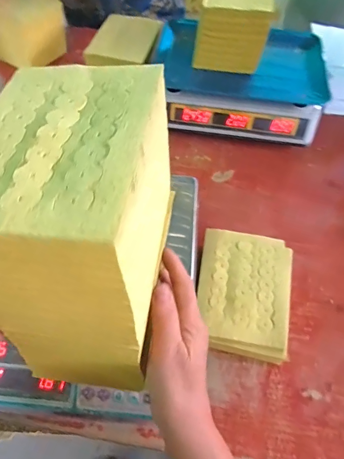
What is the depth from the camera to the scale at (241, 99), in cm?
70.8
